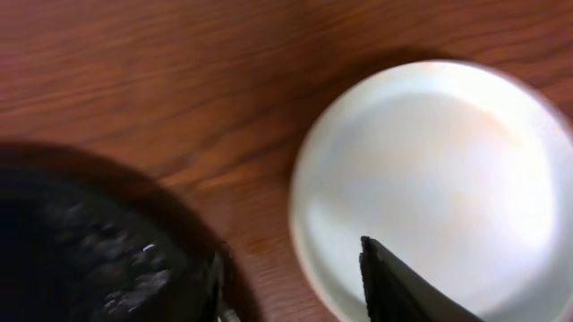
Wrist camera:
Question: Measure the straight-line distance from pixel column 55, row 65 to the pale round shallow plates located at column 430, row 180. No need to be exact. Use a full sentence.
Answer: The direct distance between pixel column 55, row 65 and the pale round shallow plates located at column 430, row 180 works out to 27 centimeters.

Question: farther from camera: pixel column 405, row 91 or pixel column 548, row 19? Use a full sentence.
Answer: For pixel column 405, row 91 versus pixel column 548, row 19, the deeper object is pixel column 548, row 19.

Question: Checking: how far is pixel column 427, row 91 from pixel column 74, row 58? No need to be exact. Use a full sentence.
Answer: Taking depth into account, pixel column 427, row 91 and pixel column 74, row 58 are 25 centimeters apart.

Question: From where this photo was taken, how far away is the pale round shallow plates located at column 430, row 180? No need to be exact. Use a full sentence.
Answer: The camera sees the pale round shallow plates located at column 430, row 180 at a depth of 21 centimeters.

